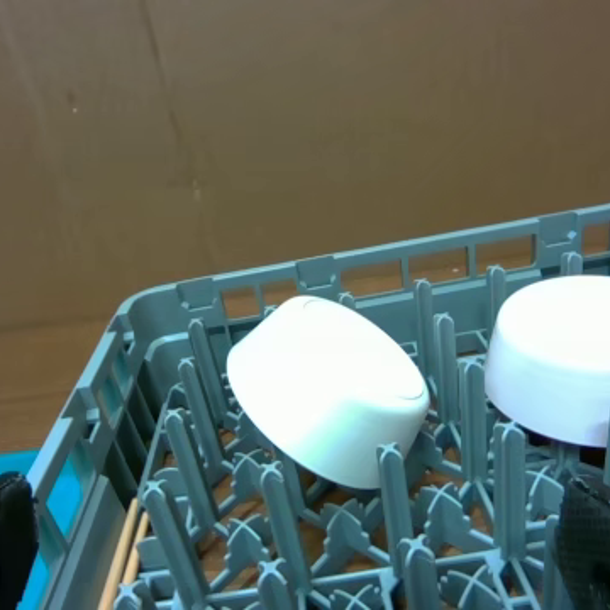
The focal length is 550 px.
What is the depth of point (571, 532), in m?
0.090
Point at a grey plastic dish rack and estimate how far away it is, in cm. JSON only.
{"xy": [151, 407], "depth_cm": 42.1}
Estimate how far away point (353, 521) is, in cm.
28.7
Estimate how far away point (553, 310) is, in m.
0.305
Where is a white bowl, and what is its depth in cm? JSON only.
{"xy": [324, 378], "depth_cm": 26.9}
